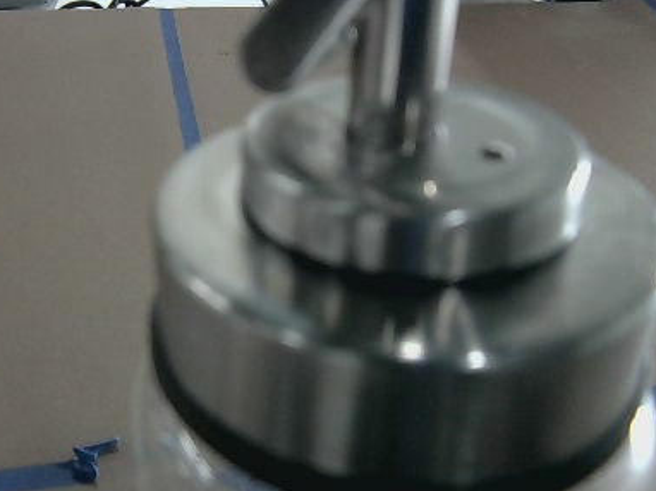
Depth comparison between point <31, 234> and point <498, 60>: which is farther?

point <498, 60>

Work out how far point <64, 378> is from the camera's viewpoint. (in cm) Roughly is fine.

30 cm

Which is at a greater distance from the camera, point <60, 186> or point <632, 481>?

point <60, 186>

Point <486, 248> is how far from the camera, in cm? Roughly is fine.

22 cm

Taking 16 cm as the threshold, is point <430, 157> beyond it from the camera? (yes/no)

yes

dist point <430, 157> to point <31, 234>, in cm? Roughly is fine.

22 cm

